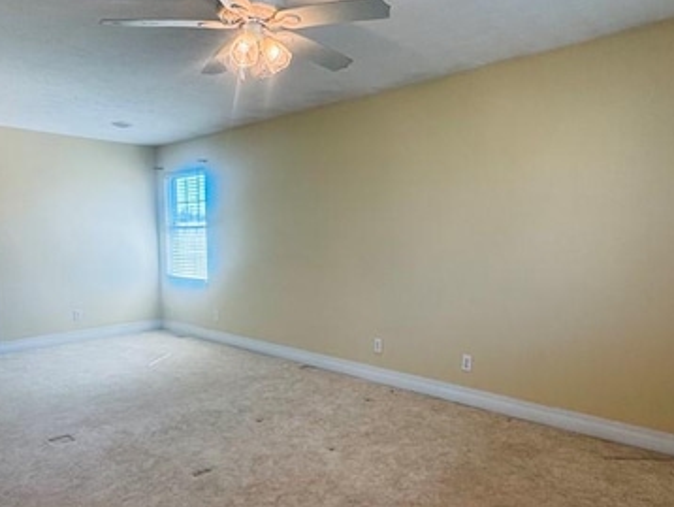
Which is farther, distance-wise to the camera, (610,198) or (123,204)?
(123,204)

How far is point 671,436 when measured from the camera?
111 inches

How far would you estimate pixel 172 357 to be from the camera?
5.04m

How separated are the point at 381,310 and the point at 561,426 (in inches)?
63.4

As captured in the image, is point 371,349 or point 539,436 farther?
point 371,349

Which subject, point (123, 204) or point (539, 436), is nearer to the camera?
point (539, 436)

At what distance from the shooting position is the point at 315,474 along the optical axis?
2588 millimetres

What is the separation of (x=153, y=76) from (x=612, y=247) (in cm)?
323

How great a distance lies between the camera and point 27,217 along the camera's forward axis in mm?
5375

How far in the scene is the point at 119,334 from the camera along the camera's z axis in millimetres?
6093

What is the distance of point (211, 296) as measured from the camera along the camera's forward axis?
19.0 ft

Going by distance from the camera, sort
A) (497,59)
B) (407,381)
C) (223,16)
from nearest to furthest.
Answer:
(223,16)
(497,59)
(407,381)

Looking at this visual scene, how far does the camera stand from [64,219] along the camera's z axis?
5.66 meters

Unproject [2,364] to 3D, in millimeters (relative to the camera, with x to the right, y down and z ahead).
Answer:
(-3328, 1116, 4756)

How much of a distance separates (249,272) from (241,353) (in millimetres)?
871

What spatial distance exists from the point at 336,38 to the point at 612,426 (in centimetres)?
287

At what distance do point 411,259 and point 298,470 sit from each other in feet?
6.32

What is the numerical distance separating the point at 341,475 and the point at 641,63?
284 cm

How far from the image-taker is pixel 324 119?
14.9ft

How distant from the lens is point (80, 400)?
371cm

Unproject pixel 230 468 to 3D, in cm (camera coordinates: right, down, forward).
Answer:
(-59, 119, 264)

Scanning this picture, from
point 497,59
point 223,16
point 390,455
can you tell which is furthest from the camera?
point 497,59

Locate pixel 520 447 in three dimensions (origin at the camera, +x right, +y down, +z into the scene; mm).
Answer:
(1095, 1173, 2930)
